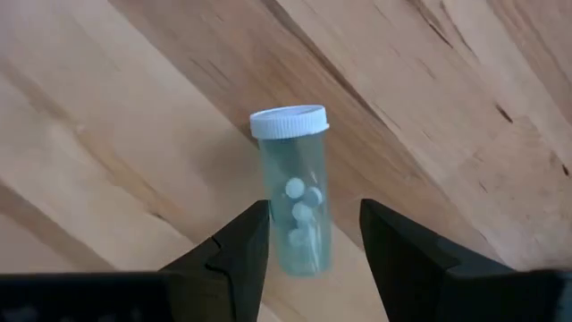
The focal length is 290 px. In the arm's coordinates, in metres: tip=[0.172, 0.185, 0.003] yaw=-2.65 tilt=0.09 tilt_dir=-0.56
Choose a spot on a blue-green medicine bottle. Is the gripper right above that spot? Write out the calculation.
Blue-green medicine bottle: pixel (289, 128)
Spot straight below the gripper: (319, 202)
Gap right in the image ≈ -0.012 m
Gap up in the image ≈ 0.031 m
Image right, in the arm's axes = (cos(yaw), sin(yaw)) = (cos(-2.65), sin(-2.65)) = (-0.882, -0.472)
Image up, in the arm's axes = (-sin(yaw), cos(yaw)) = (0.472, -0.882)
Move = gap right × image right + gap up × image up = -0.012 × (-0.882, -0.472) + 0.031 × (0.472, -0.882) = (0.025, -0.022) m
Goal = tip + move = (0.172, 0.185) + (0.025, -0.022) = (0.197, 0.163) m
Distance to move = √(0.025² + (-0.022)²) = 0.033 m
Lined up (within 0.02 m)? 0.033 ≥ 0.02, so no
